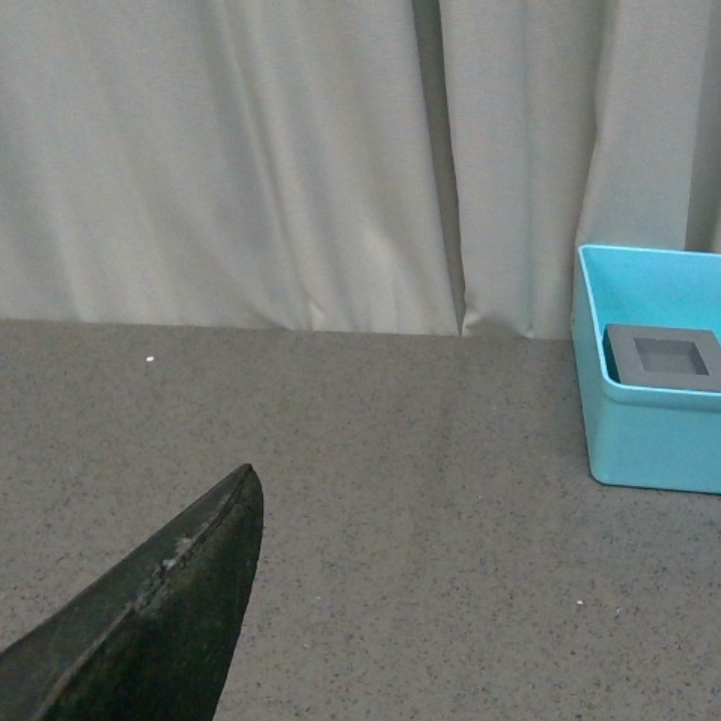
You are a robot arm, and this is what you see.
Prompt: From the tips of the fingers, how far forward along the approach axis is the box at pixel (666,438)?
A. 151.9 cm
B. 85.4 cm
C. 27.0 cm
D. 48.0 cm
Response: C. 27.0 cm

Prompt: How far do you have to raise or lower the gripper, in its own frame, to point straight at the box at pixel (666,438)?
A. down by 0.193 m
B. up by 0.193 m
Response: A. down by 0.193 m

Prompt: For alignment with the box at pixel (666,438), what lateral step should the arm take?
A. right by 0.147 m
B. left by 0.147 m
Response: A. right by 0.147 m

